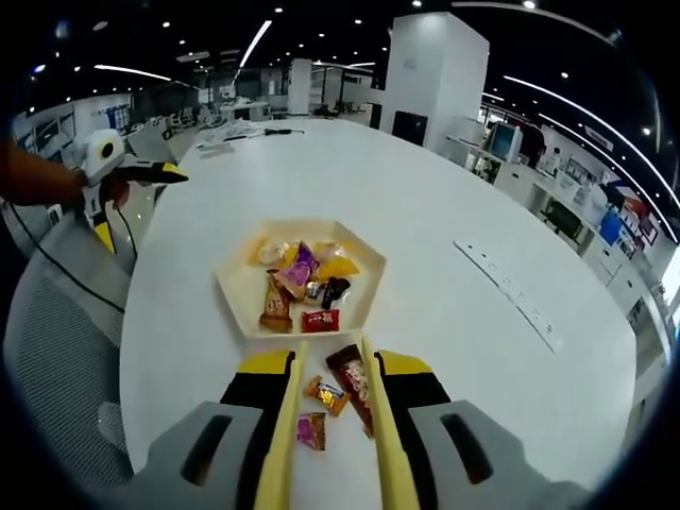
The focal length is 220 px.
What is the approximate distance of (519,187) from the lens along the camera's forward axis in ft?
5.02

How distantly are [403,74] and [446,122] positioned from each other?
3.070ft

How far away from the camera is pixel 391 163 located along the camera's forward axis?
2.456ft

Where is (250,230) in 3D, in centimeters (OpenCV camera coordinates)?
(-15.2, -4.6, 37.2)

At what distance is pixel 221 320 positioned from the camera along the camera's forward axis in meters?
0.23

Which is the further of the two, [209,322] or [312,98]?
[312,98]

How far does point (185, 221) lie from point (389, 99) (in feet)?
11.11

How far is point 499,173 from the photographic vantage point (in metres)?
1.67

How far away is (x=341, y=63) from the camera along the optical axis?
475.6 cm

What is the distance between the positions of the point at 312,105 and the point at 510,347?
22.289 ft

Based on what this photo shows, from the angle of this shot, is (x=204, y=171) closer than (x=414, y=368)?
No

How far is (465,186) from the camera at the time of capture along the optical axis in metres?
0.68

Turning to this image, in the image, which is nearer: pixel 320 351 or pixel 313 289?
pixel 320 351

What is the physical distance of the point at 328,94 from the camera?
17.080 ft

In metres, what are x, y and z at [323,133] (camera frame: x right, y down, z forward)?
(-0.073, -0.658, 1.078)

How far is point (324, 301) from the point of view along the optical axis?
0.26 m

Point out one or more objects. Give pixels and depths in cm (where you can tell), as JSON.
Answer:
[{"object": "grey mesh chair", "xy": [57, 340]}, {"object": "purple candy", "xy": [310, 429], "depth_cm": 14.8}, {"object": "dark red snack", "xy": [351, 374], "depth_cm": 19.3}, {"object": "gold candy", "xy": [327, 395], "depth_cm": 17.8}]

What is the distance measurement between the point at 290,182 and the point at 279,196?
8.2cm
